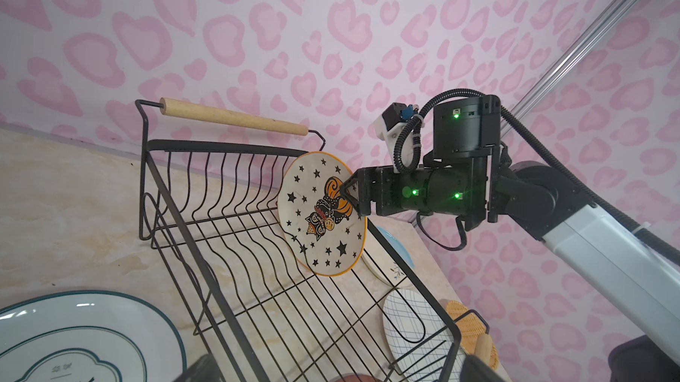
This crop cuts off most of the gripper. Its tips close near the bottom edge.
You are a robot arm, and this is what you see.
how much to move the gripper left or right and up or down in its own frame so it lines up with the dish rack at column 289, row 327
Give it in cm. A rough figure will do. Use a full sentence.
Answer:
It's 7 cm left and 25 cm down in the gripper's frame.
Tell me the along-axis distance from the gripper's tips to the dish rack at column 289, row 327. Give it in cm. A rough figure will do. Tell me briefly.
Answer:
25 cm.
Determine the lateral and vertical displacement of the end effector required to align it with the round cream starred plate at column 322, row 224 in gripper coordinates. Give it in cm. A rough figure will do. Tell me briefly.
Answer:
Go 2 cm left and 13 cm down.
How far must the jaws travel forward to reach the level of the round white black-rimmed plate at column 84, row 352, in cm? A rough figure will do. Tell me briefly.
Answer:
13 cm forward.
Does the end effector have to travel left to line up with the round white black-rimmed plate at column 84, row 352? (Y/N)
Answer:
Y
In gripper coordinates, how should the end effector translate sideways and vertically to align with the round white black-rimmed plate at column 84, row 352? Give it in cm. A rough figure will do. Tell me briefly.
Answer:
Go 27 cm left and 15 cm down.
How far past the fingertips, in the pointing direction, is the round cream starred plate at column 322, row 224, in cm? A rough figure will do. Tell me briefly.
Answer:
I'd say 38 cm.
